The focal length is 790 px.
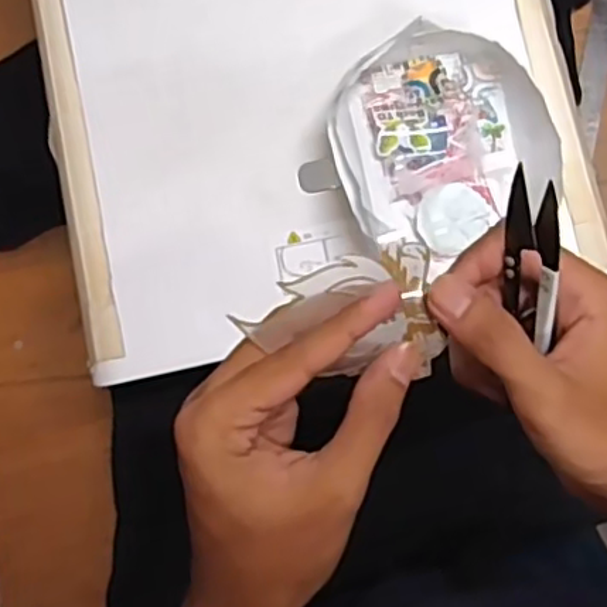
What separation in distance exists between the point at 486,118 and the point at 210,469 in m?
0.39

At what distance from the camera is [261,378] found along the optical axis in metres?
0.31

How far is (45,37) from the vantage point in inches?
24.43

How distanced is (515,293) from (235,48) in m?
0.37

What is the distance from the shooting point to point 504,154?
586 millimetres

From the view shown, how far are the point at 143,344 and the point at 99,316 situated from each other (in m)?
0.04

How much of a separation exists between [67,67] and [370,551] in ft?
1.42

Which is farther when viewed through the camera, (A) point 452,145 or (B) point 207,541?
(A) point 452,145

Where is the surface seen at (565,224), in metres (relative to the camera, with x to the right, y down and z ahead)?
(0.199, -0.061, 0.581)

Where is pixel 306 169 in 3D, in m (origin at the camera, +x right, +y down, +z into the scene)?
(0.003, -0.104, 0.597)

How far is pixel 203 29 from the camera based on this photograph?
617mm

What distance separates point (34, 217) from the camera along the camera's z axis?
0.77m

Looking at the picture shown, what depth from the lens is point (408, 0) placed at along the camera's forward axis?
1.983 ft

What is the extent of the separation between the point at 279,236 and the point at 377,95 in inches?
5.18

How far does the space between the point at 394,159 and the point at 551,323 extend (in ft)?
0.91

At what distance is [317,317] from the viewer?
1.042ft

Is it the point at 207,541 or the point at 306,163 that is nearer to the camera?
the point at 207,541

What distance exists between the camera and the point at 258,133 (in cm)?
60.7

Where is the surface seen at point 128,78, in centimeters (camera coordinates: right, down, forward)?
(-13.5, -17.7, 61.4)

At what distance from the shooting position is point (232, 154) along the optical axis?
1.991 ft
